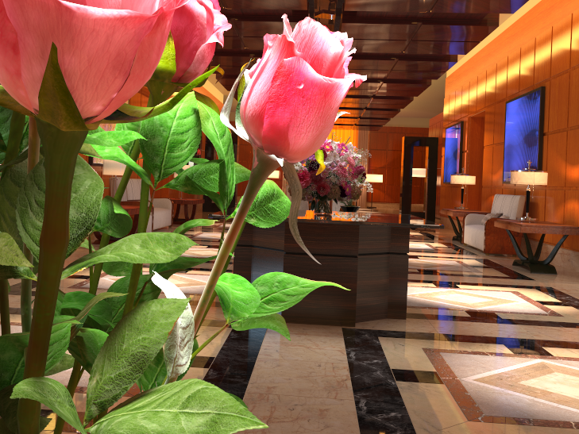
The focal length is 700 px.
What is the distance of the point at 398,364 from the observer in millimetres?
4010

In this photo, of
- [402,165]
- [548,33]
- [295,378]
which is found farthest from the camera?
[402,165]

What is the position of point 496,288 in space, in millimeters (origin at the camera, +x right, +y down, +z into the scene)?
(2094, 721, 7337)

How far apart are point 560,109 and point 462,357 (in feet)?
22.1

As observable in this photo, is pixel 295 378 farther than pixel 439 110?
No

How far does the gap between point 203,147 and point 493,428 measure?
19.4m

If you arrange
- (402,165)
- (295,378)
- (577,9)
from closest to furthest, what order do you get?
(295,378) → (577,9) → (402,165)

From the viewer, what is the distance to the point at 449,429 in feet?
9.79

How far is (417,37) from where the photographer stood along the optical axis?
10728 millimetres

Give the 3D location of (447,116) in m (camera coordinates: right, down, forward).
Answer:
(4.13, -2.65, 18.57)

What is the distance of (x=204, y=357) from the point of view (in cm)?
392

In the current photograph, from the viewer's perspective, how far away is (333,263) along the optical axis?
497cm

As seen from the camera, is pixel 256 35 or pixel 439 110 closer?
pixel 256 35

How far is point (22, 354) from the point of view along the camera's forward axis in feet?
1.00

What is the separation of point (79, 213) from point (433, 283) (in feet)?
24.3

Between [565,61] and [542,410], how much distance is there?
7.64 meters

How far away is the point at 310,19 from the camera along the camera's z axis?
0.28 metres

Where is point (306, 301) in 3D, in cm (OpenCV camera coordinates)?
(11, 59, 499)

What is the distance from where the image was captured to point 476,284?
24.8 ft

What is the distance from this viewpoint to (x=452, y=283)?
7.54 metres

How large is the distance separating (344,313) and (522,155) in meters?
7.56

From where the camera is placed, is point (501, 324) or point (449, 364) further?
point (501, 324)

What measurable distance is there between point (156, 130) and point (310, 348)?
398cm
